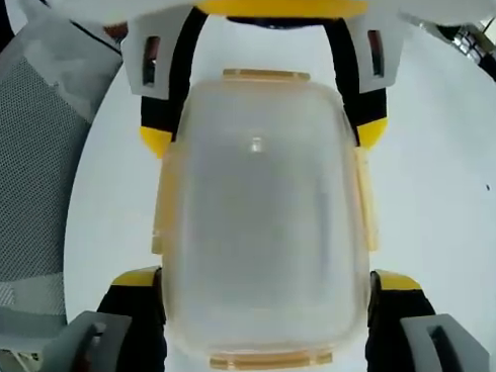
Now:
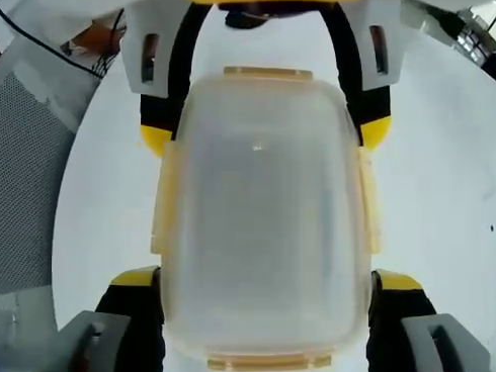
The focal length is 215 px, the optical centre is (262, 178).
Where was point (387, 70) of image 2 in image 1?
on the gripper
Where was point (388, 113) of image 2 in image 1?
on the gripper
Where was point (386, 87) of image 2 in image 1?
on the gripper
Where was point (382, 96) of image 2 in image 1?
on the gripper
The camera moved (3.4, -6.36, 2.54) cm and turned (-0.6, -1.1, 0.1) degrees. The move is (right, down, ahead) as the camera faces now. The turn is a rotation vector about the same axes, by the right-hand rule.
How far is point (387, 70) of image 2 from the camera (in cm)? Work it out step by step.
Match in image 1: it moves with the camera, so can't triangulate
Depth by eye: about 7.7 cm
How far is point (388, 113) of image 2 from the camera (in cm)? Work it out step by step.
Match in image 1: it moves with the camera, so can't triangulate
Depth by eye: about 9.8 cm
